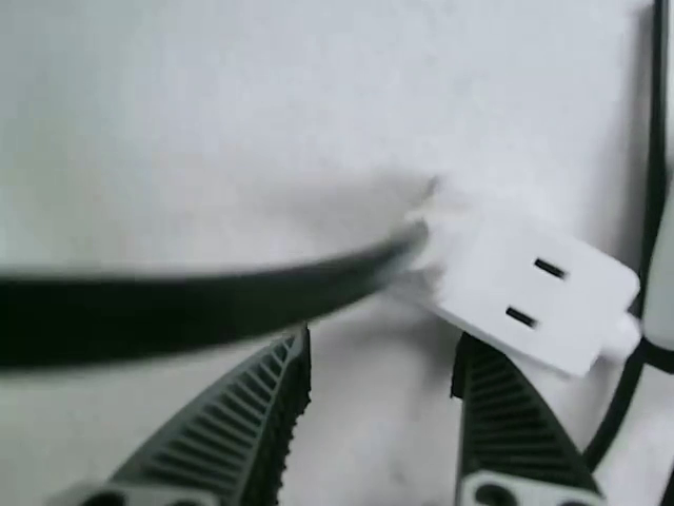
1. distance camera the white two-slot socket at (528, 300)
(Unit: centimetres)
It's about 9.5 centimeters away.
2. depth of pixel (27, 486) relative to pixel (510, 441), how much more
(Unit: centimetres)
That's about 5.4 centimeters.
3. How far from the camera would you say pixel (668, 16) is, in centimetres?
Maybe 10.5 centimeters.
